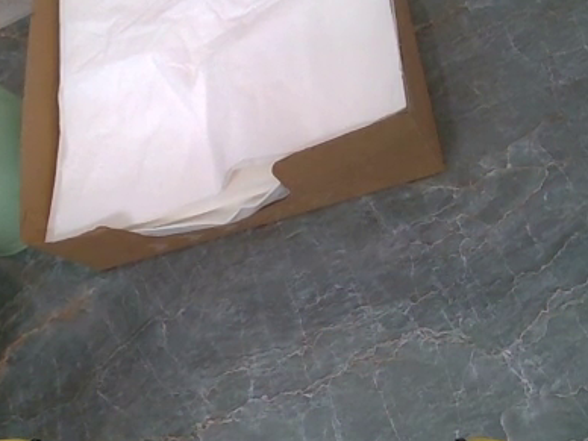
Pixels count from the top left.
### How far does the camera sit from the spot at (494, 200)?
About 25.7cm

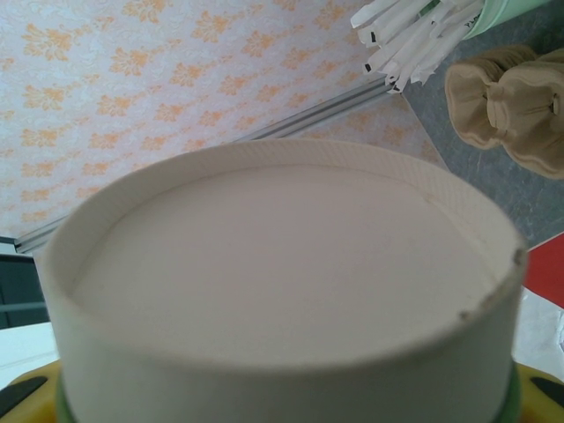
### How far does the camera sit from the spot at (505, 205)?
About 59.1cm

